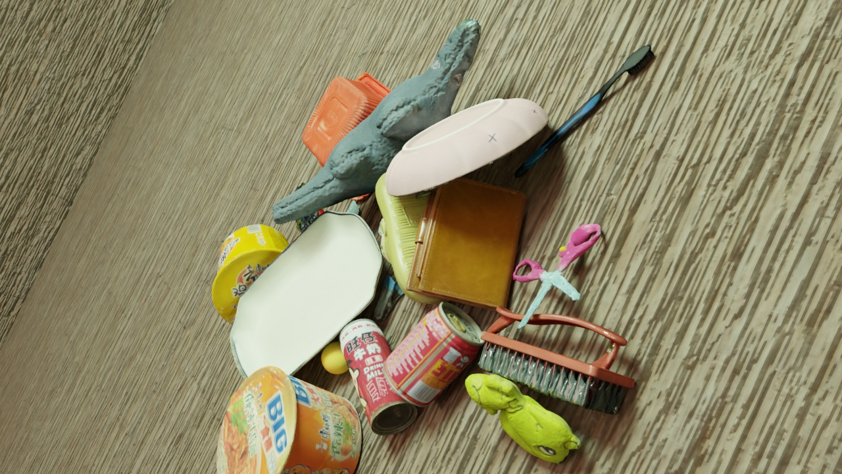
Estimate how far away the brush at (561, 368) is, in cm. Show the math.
Edges: (483, 334), (634, 384)
Physical span across the line of sight ≈ 14.1 cm
Span in the image = √((634 - 483)² + (384 - 334)²) = 159 px
Focal length ≈ 600 px
Depth = focal length × physical span / span in the image = 600 × 14.1 / 159 = 53.2 cm
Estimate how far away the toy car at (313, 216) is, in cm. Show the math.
Edges: (303, 182), (303, 231)
Physical span across the line of sight ≈ 7.9 cm
Span in the image = 231 - 182 = 49 px
Depth = focal length × physical span / span in the image = 600 × 7.9 / 49 = 96.7 cm
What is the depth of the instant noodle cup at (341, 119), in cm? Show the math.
Edges: (371, 75), (306, 147)
Physical span across the line of sight ≈ 14.5 cm
Span in the image = √((371 - 306)² + (147 - 75)²) = 97 px
Depth = focal length × physical span / span in the image = 600 × 14.5 / 97 = 89.7 cm
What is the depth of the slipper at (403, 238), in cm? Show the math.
Edges: (383, 174), (436, 303)
Physical span across the line of sight ≈ 16.4 cm
Span in the image = √((436 - 383)² + (303 - 174)²) = 139 px
Depth = focal length × physical span / span in the image = 600 × 16.4 / 139 = 70.8 cm
